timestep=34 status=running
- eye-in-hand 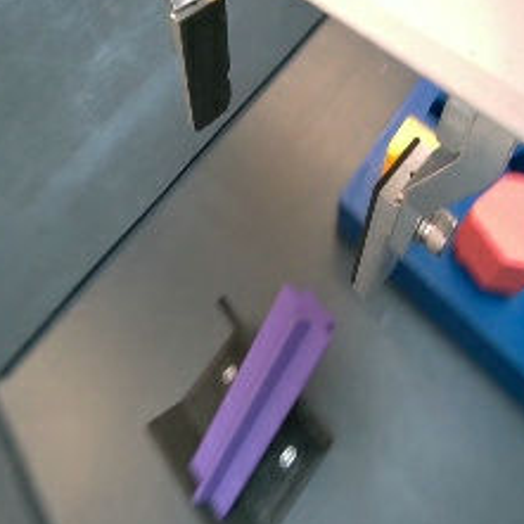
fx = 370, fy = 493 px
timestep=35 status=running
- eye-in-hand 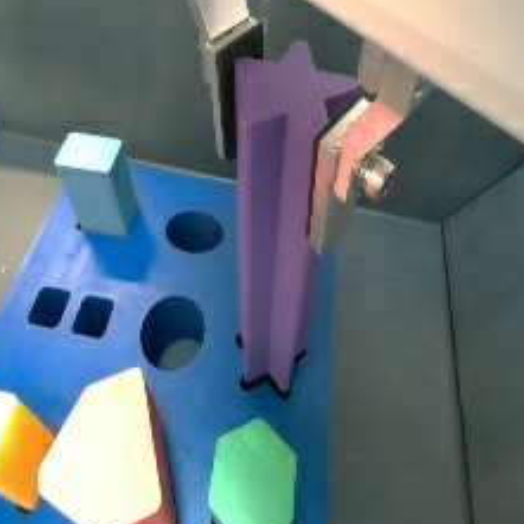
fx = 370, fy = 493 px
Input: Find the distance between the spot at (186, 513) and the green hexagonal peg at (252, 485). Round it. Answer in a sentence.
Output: The vector from the spot at (186, 513) to the green hexagonal peg at (252, 485) has a length of 0.06 metres.
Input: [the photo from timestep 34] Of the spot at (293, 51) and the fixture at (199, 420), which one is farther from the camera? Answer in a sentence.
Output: Of the fixture at (199, 420) and the spot at (293, 51), the one sitting further away is the spot at (293, 51).
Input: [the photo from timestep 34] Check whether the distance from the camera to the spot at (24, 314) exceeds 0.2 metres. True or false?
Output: True.
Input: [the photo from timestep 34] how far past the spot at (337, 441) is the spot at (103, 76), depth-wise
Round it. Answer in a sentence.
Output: The spot at (103, 76) sits deeper in the scene than the spot at (337, 441), by 0.06 metres.
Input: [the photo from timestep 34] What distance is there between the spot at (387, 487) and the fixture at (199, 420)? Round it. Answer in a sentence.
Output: A straight line from the spot at (387, 487) to the fixture at (199, 420) would be 0.17 metres long.
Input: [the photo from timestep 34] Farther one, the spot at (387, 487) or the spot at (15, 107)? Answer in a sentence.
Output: Between the spot at (387, 487) and the spot at (15, 107), the greater distance from the camera belongs to the spot at (15, 107).
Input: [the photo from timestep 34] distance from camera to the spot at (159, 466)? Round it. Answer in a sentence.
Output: The spot at (159, 466) lies at roughly 0.34 metres from the camera.
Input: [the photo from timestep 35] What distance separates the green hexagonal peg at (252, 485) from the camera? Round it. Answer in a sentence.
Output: The green hexagonal peg at (252, 485) has a depth from the camera of 0.16 metres.
